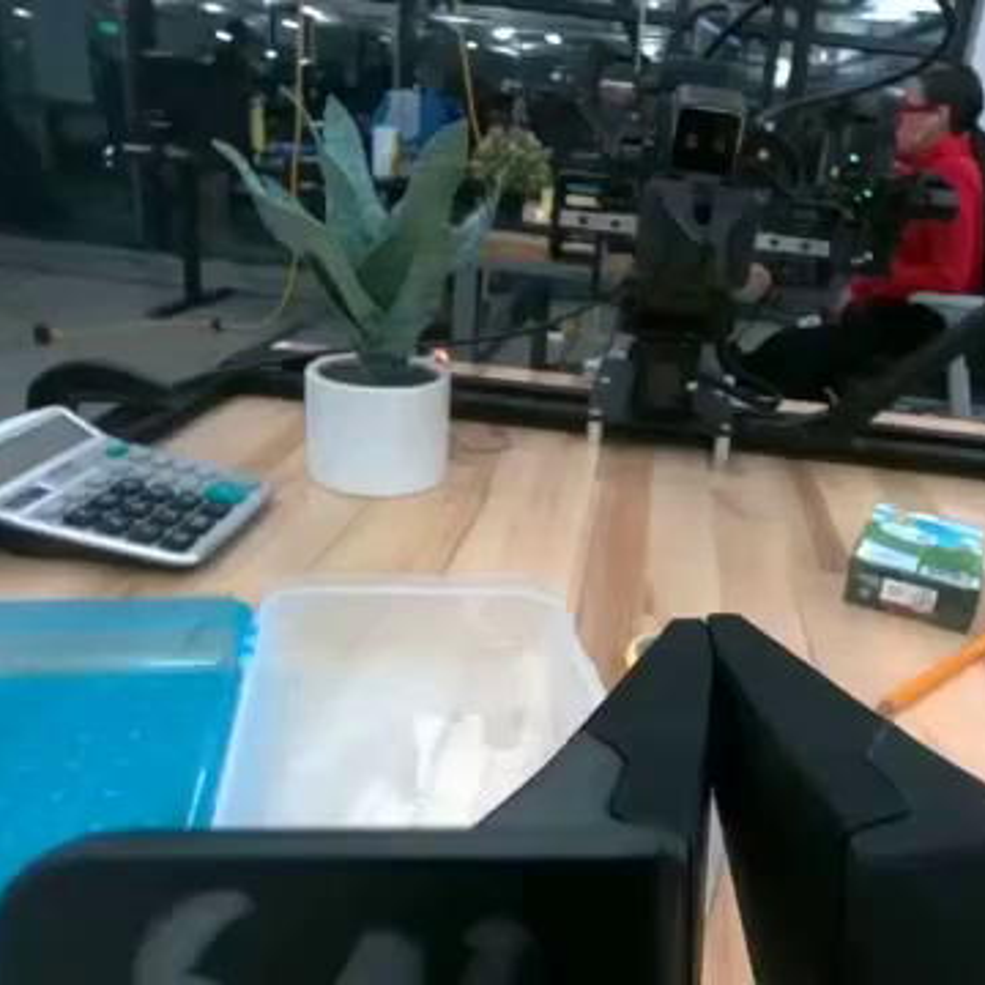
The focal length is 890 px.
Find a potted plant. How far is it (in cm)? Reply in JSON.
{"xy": [381, 255], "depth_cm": 54.2}
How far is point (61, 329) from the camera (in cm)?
430.4
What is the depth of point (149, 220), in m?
4.49
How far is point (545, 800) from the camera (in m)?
0.06
